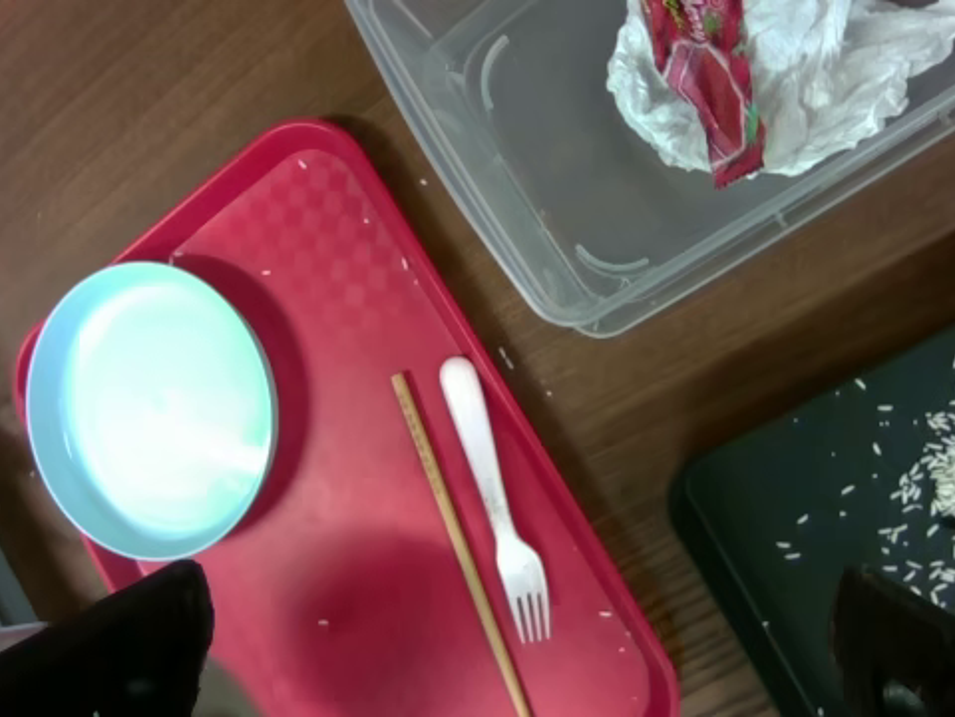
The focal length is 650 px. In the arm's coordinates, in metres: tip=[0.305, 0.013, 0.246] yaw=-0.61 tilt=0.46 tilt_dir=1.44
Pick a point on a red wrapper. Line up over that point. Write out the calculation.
Red wrapper: pixel (717, 92)
Where the gripper would land: (629, 411)
Error right in the picture ≈ 0.040 m
Error up in the picture ≈ 0.151 m
Picture right, in the arm's axes = (cos(yaw), sin(yaw)) = (cos(-0.61), sin(-0.61)) = (0.820, -0.573)
Picture up, in the arm's axes = (-sin(yaw), cos(yaw)) = (0.573, 0.820)
Move = error right × picture right + error up × picture up = 0.040 × (0.820, -0.573) + 0.151 × (0.573, 0.820) = (0.119, 0.101) m
New position = tip + move = (0.305, 0.013) + (0.119, 0.101) = (0.424, 0.114) m
Distance to move = √(0.119² + 0.101²) = 0.156 m
Lined up to begin with (within 0.02 m)? 0.156 ≥ 0.02, so no
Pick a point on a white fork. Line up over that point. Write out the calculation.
White fork: pixel (518, 560)
Where the gripper would land: (629, 411)
Error right in the picture ≈ -0.059 m
Error up in the picture ≈ -0.084 m
Picture right, in the arm's axes = (cos(yaw), sin(yaw)) = (cos(-0.61), sin(-0.61)) = (0.820, -0.573)
Picture up, in the arm's axes = (-sin(yaw), cos(yaw)) = (0.573, 0.820)
Move = error right × picture right + error up × picture up = -0.059 × (0.820, -0.573) + (-0.084) × (0.573, 0.820) = (-0.097, -0.035) m
New position = tip + move = (0.305, 0.013) + (-0.097, -0.035) = (0.208, -0.022) m
Distance to move = √((-0.097)² + (-0.035)²) = 0.103 m
Lined up to begin with (within 0.02 m)? 0.103 ≥ 0.02, so no
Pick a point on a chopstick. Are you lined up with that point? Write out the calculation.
Chopstick: pixel (398, 379)
Where the gripper would land: (629, 411)
Error right in the picture ≈ -0.132 m
Error up in the picture ≈ 0.014 m
Picture right, in the arm's axes = (cos(yaw), sin(yaw)) = (cos(-0.61), sin(-0.61)) = (0.820, -0.573)
Picture up, in the arm's axes = (-sin(yaw), cos(yaw)) = (0.573, 0.820)
Move = error right × picture right + error up × picture up = -0.132 × (0.820, -0.573) + 0.014 × (0.573, 0.820) = (-0.100, 0.087) m
New position = tip + move = (0.305, 0.013) + (-0.100, 0.087) = (0.205, 0.100) m
Distance to move = √((-0.100)² + 0.087²) = 0.133 m
Lined up (within 0.02 m)? 0.133 ≥ 0.02, so no
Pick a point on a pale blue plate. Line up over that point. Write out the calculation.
Pale blue plate: pixel (152, 417)
Where the gripper would land: (629, 411)
Error right in the picture ≈ -0.305 m
Error up in the picture ≈ -0.014 m
Picture right, in the arm's axes = (cos(yaw), sin(yaw)) = (cos(-0.61), sin(-0.61)) = (0.820, -0.573)
Picture up, in the arm's axes = (-sin(yaw), cos(yaw)) = (0.573, 0.820)
Move = error right × picture right + error up × picture up = -0.305 × (0.820, -0.573) + (-0.014) × (0.573, 0.820) = (-0.258, 0.163) m
New position = tip + move = (0.305, 0.013) + (-0.258, 0.163) = (0.047, 0.176) m
Distance to move = √((-0.258)² + 0.163²) = 0.305 m
Lined up to begin with (within 0.02 m)? 0.305 ≥ 0.02, so no
